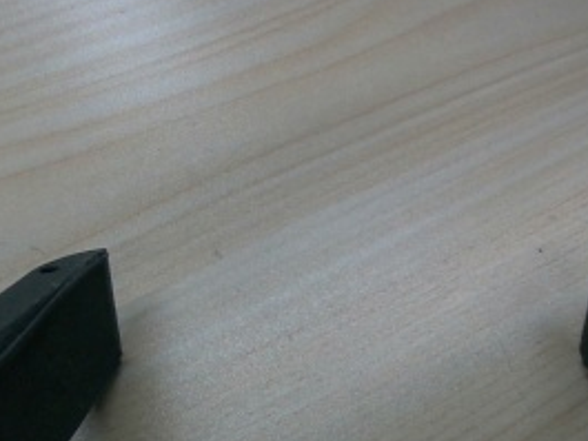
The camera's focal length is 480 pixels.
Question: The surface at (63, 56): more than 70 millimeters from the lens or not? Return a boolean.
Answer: True

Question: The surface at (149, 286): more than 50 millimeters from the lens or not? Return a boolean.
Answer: True

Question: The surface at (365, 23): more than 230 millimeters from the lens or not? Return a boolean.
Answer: False

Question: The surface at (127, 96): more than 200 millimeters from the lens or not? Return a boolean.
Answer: False

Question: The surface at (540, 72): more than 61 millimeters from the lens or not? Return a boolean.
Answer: True

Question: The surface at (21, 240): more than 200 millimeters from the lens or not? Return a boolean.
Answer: False

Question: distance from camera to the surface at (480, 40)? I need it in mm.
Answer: ~144 millimeters

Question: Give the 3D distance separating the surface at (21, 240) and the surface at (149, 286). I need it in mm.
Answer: ~33 millimeters

